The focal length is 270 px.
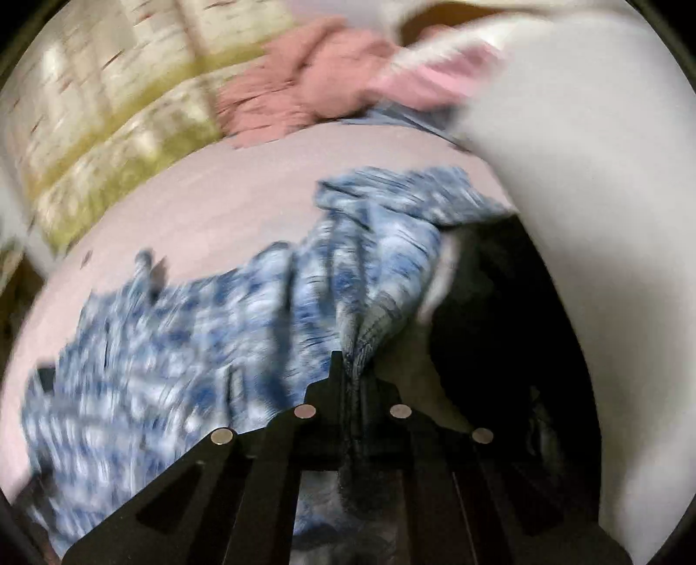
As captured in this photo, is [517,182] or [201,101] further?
[201,101]

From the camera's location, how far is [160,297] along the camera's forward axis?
0.262 metres

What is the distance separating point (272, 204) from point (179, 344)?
22.7 cm

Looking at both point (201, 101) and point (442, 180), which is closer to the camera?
point (442, 180)

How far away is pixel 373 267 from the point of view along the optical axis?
181 mm

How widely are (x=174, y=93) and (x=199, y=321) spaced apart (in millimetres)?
1080

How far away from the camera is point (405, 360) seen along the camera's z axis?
147mm

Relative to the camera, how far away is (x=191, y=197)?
1.616ft

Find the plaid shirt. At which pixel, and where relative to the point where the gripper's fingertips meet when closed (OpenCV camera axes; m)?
[217,330], offset (-0.103, -0.004, 0.064)

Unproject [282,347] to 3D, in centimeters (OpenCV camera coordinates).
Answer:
(-3.9, 3.5, 15.8)

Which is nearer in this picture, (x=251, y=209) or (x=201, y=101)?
(x=251, y=209)

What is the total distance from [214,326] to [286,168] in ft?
1.119

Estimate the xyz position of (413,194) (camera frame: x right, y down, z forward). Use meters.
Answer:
(0.065, -0.091, 0.241)

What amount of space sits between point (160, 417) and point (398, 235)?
22.6 centimetres

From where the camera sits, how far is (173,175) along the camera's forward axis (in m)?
0.732

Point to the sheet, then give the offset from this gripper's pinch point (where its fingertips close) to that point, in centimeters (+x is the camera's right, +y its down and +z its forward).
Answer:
[195, 208], offset (-28.6, -18.9, 30.3)

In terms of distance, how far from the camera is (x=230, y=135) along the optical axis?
87.9cm

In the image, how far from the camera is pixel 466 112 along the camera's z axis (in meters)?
0.290

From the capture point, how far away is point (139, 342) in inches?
8.59
